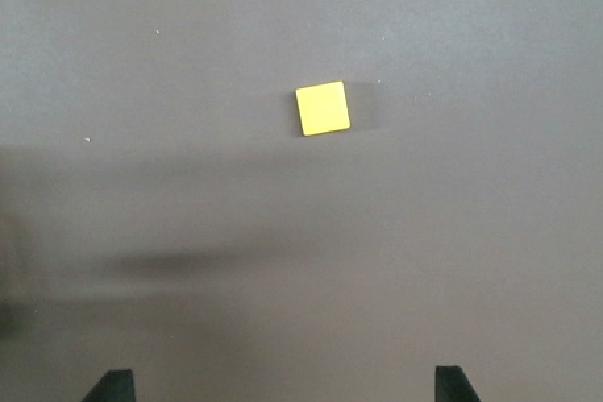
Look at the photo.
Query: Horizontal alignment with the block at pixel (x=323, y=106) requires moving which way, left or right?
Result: Right
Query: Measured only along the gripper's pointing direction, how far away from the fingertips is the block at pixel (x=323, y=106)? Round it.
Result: 39 cm
